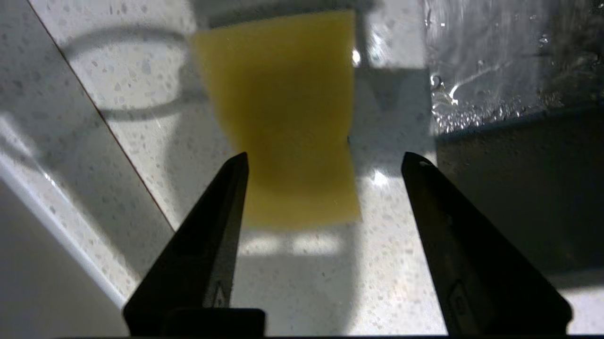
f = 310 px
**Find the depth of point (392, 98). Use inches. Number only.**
5.6

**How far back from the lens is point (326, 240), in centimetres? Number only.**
18.9

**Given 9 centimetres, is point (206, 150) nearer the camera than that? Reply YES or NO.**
NO

